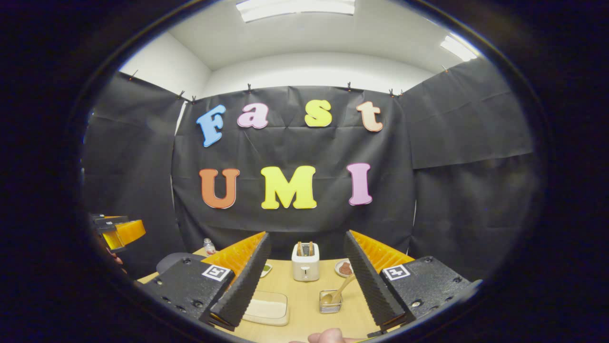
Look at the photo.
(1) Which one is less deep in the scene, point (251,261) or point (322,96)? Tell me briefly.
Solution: Point (251,261), it seems.
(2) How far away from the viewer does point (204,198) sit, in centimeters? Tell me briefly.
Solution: Looks like 89.2 cm.
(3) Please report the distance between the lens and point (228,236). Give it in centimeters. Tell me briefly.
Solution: It's roughly 88.8 cm from the lens.
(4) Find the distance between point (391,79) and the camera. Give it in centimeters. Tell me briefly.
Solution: 127.6 cm from the camera.
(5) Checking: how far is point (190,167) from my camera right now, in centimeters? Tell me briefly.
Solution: I'd say 84.0 cm.
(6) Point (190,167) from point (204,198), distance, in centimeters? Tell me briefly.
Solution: Just about 26.9 cm.
